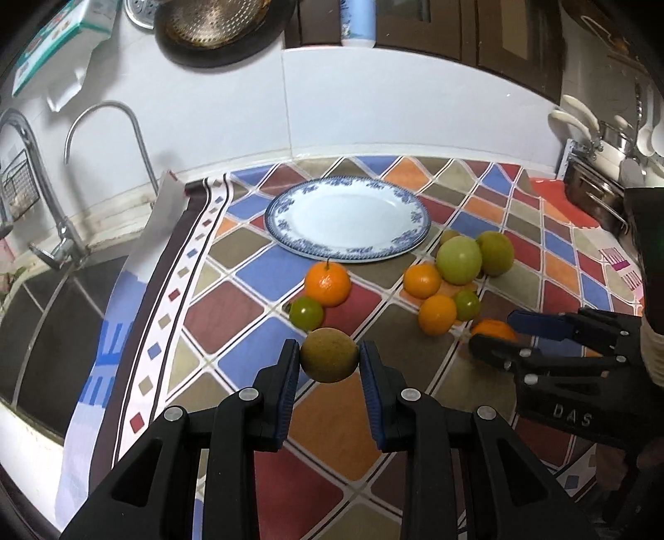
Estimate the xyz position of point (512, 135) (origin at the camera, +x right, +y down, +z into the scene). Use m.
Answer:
(0.425, -0.339, 0.403)

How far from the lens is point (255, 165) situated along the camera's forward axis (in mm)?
399

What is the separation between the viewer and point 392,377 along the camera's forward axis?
90 millimetres

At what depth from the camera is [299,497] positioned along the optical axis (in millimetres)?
118

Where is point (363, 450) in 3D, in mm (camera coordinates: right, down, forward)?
(23, 111, 141)

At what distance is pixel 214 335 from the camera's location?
21.0cm

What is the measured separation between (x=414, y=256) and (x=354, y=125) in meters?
0.275

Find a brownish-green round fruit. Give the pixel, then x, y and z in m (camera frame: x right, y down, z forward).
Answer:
(329,362), at (0.000, 0.036, 0.112)

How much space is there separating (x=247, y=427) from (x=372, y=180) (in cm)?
40.6

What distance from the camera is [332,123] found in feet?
1.247

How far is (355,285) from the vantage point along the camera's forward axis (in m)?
0.248

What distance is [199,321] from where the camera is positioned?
0.223 m

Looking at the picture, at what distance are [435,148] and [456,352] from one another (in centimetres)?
41.5

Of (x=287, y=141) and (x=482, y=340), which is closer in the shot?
(x=482, y=340)

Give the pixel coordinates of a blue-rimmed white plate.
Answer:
[291, 245]

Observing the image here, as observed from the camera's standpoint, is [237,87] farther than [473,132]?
No

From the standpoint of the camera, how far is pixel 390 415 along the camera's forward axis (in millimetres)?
73

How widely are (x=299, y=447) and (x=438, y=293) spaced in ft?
0.611

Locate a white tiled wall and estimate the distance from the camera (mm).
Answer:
(374, 104), 360 mm

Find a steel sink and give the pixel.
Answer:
(50, 316)

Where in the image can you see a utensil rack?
[594,195]

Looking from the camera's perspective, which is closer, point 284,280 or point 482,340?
point 482,340
